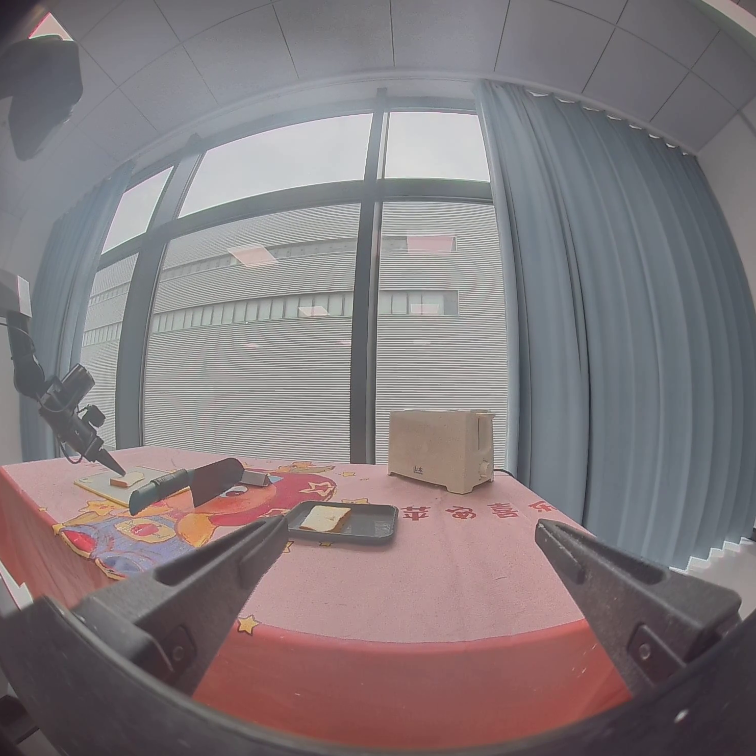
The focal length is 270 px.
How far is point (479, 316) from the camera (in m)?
1.091
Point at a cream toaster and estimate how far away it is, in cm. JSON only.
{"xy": [439, 450], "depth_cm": 53.4}
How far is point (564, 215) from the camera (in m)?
0.920
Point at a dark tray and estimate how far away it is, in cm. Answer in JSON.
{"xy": [373, 523], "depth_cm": 35.8}
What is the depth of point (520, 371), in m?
0.900
